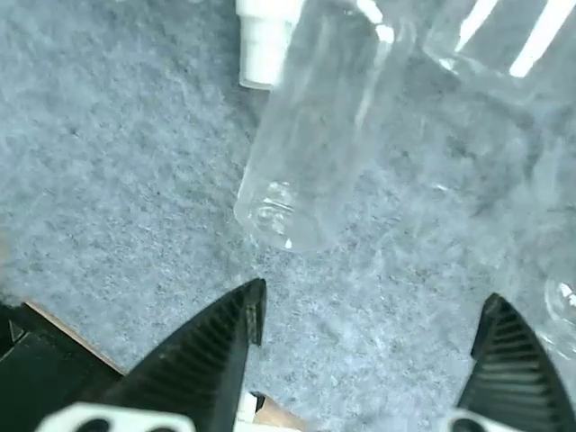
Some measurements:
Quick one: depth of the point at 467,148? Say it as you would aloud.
eighteen centimetres
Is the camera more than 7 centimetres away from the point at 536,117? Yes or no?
yes
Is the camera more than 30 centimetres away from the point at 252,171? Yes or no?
no
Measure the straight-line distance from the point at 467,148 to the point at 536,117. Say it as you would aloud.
three centimetres
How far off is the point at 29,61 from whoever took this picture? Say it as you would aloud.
seventeen centimetres
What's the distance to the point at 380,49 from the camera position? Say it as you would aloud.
sixteen centimetres
